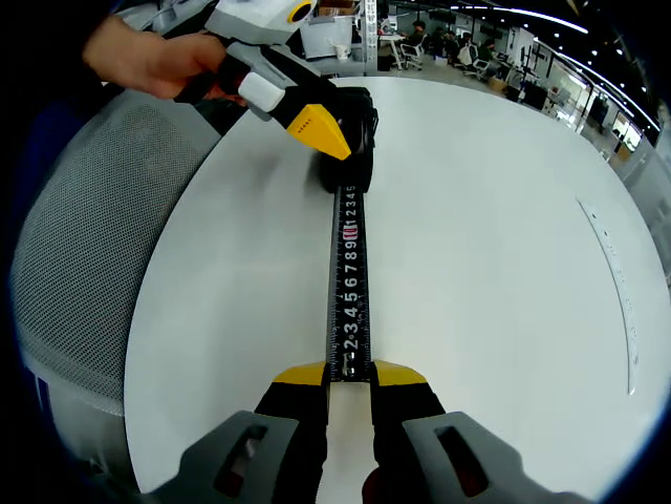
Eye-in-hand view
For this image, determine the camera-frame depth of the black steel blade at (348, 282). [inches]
5.5 inches
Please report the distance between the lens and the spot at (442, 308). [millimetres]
140 millimetres
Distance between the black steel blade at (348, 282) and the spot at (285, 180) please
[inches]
5.5 inches
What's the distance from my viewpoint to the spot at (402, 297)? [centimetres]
14.7 centimetres
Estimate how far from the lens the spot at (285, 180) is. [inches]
8.5 inches
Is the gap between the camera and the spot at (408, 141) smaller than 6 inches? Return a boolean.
False
